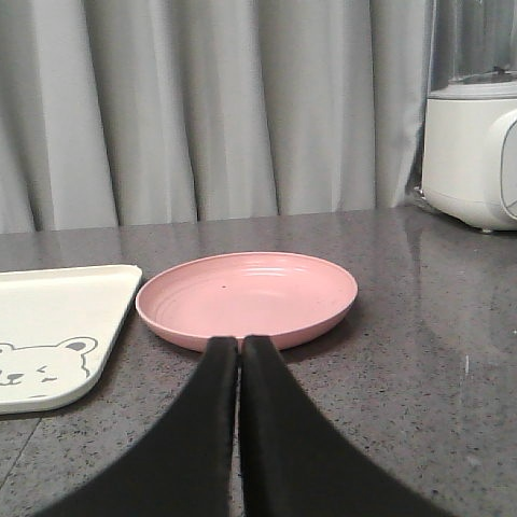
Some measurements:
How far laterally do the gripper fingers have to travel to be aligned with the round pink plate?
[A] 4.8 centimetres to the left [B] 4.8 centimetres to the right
B
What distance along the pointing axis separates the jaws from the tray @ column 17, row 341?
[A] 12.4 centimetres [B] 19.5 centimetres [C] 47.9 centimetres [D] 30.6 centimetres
D
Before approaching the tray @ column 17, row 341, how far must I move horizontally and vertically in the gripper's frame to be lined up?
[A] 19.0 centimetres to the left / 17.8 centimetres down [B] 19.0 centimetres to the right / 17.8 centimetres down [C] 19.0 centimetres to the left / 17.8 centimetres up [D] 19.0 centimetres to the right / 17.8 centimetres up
A
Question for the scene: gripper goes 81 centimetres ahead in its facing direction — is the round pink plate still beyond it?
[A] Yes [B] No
B
